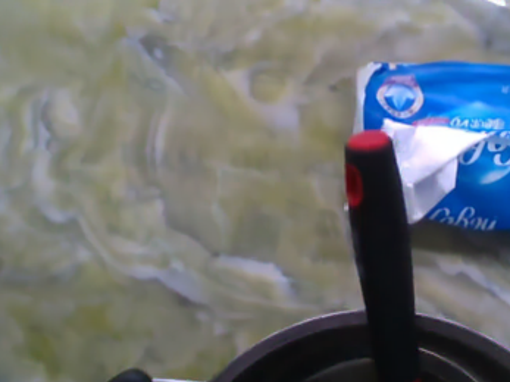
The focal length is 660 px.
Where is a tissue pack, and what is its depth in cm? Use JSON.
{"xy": [490, 116], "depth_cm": 42.5}
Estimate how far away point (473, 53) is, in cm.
46.2
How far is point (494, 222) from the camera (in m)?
0.43
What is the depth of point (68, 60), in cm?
47.0
